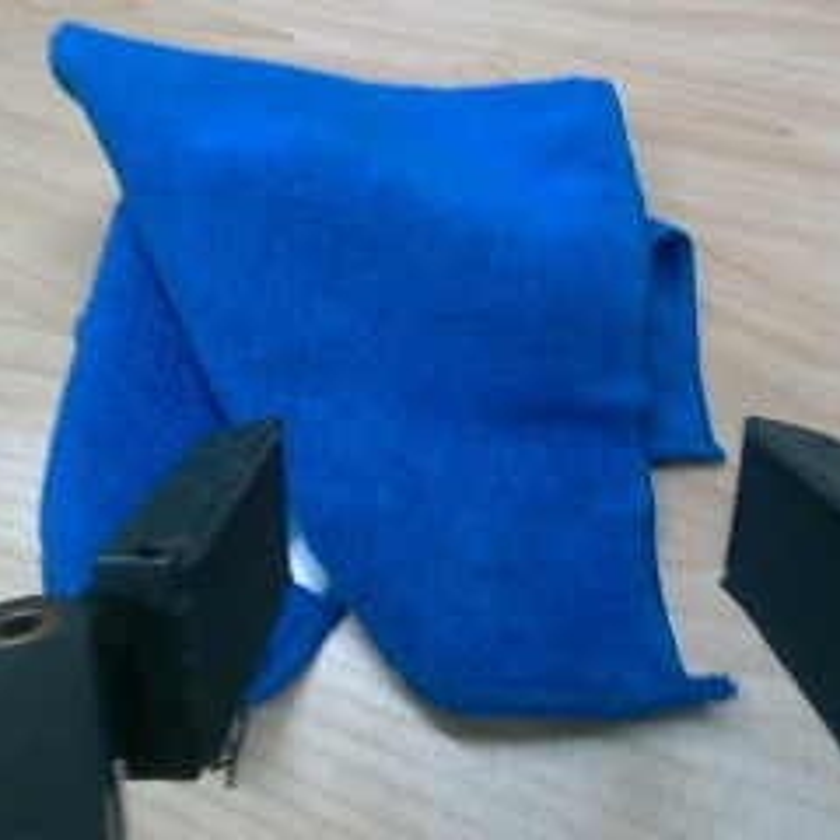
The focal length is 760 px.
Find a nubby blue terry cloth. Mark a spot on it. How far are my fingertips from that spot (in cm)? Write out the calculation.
Where the fingertips would meet: pixel (506, 463), depth ≈ 11.2 cm
Nubby blue terry cloth: pixel (393, 274), depth ≈ 16.6 cm
Ahead = object depth - fingertip depth = 16.6 - 11.2 = 5.4 cm
Right of the fingertips ≈ -2.0 cm
Down from the fingertips ≈ -3.8 cm
Straight-line distance = √(ahead² + right² + down²) = √(5.4² + (-2.0)² + (-3.8)²) = 6.9 cm
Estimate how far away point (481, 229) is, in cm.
17.0
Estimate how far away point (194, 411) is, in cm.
16.4
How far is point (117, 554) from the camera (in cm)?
6.6
